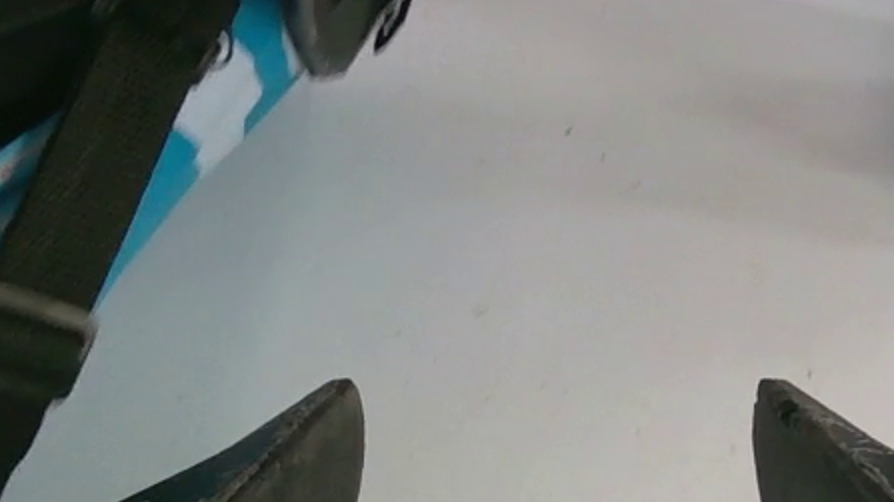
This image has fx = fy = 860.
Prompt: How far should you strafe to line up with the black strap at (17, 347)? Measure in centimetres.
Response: 10 cm left

